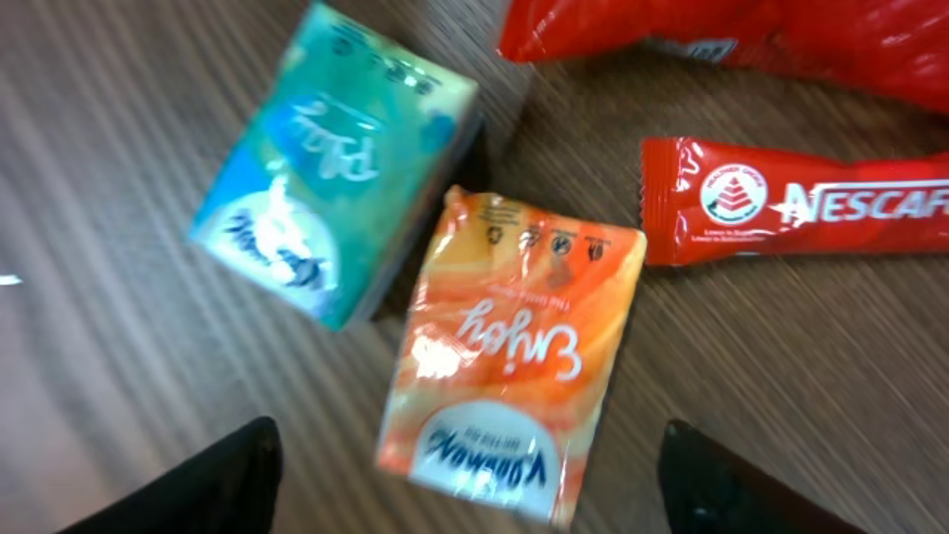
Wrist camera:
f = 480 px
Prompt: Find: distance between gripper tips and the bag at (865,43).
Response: Around 12.4 cm, I'd say.

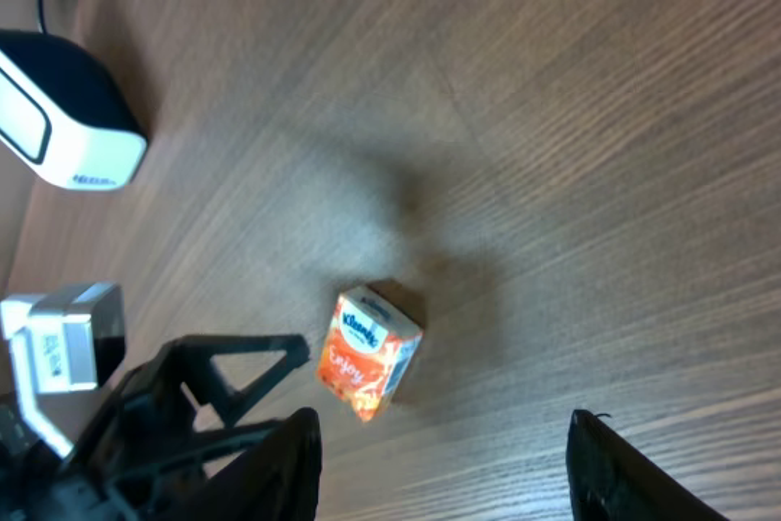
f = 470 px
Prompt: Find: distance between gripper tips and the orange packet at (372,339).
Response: Around 19.3 cm, I'd say.

